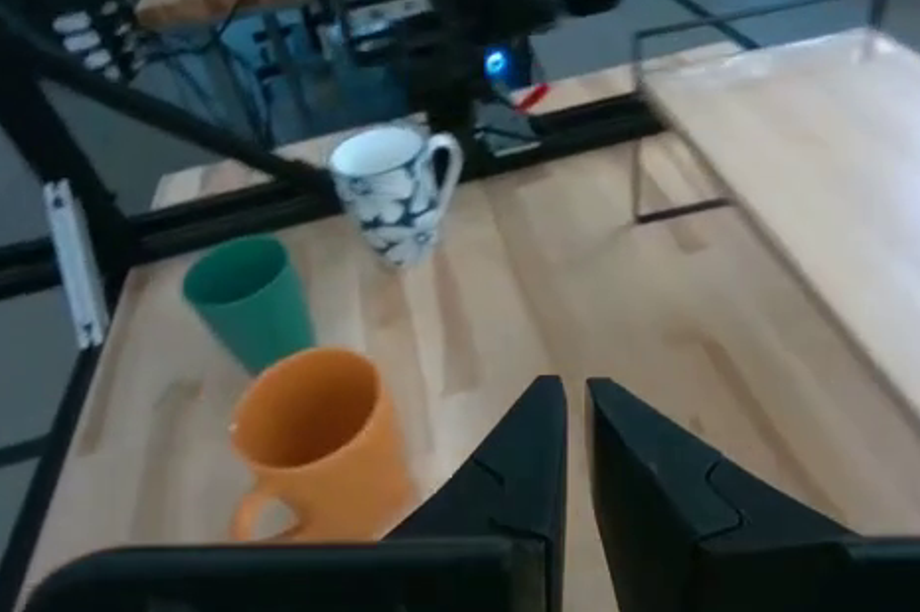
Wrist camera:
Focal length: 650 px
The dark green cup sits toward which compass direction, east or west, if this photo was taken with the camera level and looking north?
West
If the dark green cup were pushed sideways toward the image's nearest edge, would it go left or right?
Left
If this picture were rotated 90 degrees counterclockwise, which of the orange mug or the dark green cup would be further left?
The dark green cup
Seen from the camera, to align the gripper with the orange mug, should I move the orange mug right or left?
Right
